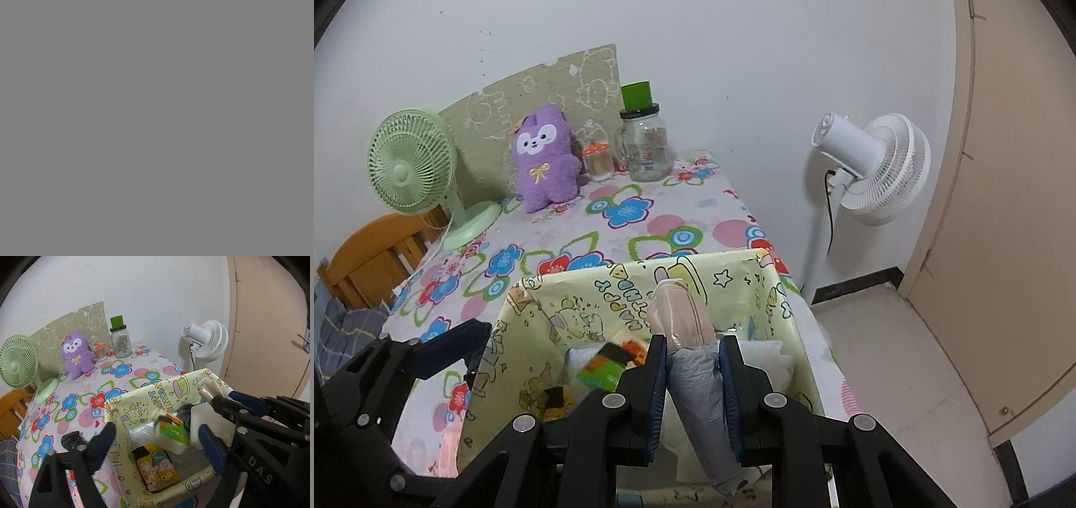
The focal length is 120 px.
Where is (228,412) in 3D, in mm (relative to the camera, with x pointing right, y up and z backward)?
(65, -19, -92)

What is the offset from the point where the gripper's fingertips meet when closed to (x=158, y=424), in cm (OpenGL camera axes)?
(0.3, -1.4, -4.0)

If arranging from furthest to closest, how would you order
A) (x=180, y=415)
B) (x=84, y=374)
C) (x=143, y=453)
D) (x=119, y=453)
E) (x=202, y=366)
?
(x=202, y=366) > (x=84, y=374) > (x=180, y=415) > (x=143, y=453) > (x=119, y=453)

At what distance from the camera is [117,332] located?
0.43 meters

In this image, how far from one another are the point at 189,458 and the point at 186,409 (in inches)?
3.57

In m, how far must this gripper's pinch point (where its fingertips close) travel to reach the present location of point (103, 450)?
0.07

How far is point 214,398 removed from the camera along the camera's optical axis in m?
0.12

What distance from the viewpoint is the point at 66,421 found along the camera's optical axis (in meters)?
0.26

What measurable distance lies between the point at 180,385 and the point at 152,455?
122 millimetres

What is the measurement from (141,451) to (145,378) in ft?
0.79

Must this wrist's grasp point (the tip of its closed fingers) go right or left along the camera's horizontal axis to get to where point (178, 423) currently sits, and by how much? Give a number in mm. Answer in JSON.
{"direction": "right", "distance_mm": 36}

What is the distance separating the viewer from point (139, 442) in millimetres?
205

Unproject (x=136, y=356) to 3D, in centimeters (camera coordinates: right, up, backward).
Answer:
(-8.3, 15.3, -49.8)

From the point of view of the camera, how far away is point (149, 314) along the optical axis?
563 millimetres

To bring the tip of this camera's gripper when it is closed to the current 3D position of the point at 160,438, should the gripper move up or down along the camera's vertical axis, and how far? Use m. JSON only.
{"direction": "down", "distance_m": 0.028}

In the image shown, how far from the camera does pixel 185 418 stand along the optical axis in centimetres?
20.6

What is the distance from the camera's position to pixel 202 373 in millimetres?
211

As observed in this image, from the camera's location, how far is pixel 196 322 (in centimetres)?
73.6

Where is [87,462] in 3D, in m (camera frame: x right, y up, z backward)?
(-0.047, -0.048, -0.060)

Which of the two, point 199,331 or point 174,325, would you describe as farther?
point 174,325

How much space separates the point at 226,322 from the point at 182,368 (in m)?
0.66

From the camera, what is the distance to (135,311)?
1.707 ft

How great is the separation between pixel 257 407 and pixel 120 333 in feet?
1.62

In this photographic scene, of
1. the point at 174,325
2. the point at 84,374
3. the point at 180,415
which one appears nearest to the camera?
the point at 180,415

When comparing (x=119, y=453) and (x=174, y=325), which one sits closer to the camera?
(x=119, y=453)

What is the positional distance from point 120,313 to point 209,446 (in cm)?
63.8
